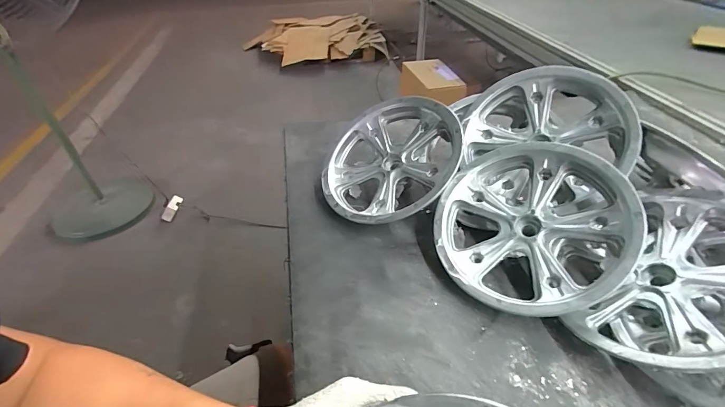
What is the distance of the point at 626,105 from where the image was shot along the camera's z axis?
17.68 inches

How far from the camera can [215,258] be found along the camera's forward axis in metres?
1.497

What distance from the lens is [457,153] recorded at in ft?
1.571

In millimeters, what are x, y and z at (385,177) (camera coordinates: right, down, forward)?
(35, -39, 535)

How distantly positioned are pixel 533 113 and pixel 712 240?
0.250m

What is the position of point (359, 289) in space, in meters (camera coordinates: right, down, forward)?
(-0.003, 0.103, 0.435)

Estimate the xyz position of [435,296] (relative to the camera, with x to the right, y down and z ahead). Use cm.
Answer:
(8.6, 10.9, 42.9)

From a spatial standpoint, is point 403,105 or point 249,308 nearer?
point 403,105

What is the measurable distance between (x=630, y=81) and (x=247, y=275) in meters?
1.362

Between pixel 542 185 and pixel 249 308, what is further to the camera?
pixel 249 308

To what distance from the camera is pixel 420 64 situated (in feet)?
6.755

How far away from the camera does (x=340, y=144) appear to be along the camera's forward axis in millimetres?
586

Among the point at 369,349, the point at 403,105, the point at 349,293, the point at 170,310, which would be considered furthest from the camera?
the point at 170,310

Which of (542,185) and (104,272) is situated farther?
(104,272)

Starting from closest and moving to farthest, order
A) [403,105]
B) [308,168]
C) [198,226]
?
[403,105]
[308,168]
[198,226]

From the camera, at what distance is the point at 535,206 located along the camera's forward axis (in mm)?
439

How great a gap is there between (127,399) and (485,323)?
0.338m

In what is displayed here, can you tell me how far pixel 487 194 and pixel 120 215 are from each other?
1655 mm

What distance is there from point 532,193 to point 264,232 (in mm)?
1290

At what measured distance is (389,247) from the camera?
0.491m

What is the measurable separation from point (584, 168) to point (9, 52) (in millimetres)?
1741

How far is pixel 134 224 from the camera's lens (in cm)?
156.9

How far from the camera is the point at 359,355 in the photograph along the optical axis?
1.243 feet
